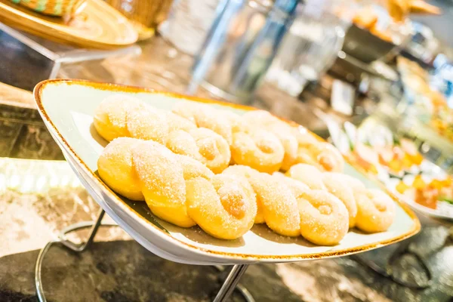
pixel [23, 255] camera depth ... 21.1 inches
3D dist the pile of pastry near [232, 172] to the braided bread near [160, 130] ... 3.0 inches
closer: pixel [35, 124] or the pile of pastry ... the pile of pastry
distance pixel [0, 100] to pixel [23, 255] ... 6.7 inches
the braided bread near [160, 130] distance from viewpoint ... 19.9 inches
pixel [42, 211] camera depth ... 23.2 inches
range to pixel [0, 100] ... 23.6 inches
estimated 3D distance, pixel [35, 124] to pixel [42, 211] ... 4.1 inches
